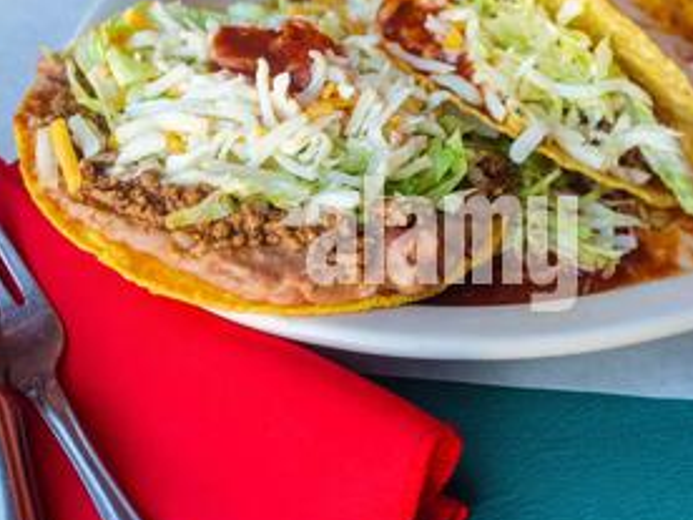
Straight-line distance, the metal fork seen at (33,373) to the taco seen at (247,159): 8.6 cm.
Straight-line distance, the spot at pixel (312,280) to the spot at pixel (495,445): 6.6 cm.
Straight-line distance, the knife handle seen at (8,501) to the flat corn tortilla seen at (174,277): 7.9 cm.
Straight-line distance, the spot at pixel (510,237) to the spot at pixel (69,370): 13.1 cm.
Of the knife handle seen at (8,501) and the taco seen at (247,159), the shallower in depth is the knife handle.
